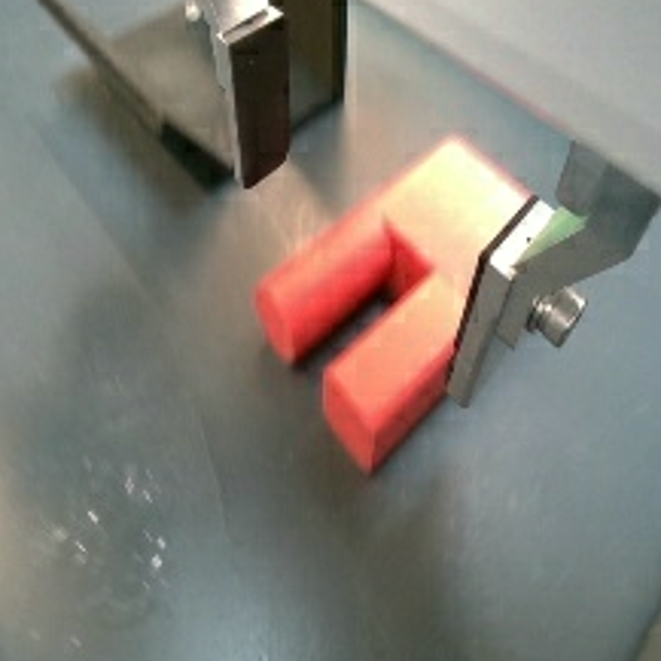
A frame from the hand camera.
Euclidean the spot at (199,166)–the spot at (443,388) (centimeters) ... 14.6
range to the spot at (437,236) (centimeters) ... 17.8
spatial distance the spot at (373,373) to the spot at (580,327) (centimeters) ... 9.5
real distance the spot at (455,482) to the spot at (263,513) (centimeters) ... 6.3
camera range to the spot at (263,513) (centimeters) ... 15.2
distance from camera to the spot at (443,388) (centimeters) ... 16.2
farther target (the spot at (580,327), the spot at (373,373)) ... spot at (580,327)
